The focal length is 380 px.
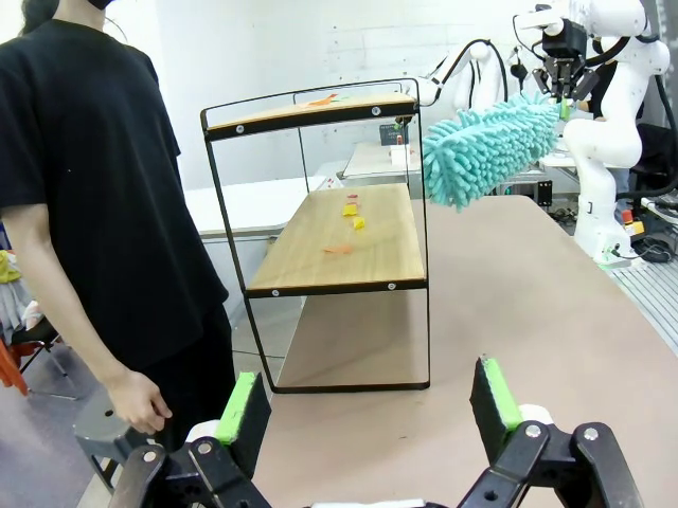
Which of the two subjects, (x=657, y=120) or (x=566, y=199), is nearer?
(x=657, y=120)

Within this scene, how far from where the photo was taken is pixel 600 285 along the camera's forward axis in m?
0.602

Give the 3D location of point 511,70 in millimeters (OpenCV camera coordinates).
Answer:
(1026, -1264, 2006)

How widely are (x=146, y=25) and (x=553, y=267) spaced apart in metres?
1.959

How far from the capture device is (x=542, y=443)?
0.286 ft

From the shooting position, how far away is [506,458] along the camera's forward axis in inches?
3.31

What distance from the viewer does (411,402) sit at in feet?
1.454

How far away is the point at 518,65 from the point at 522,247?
1.809 m

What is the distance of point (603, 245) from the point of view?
35.16 inches

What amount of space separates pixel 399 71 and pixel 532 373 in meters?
3.238

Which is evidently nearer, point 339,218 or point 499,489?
point 499,489

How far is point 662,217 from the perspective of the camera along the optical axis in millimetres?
925

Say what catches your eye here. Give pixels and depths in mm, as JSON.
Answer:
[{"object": "shelf", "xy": [339, 238], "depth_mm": 516}]

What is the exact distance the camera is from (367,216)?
1.897ft

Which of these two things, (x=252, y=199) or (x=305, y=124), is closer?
(x=305, y=124)

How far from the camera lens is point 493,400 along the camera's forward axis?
11.4 cm

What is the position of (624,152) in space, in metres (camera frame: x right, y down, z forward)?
(0.702, -0.303, 0.754)

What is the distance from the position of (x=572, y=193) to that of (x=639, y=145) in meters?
3.109
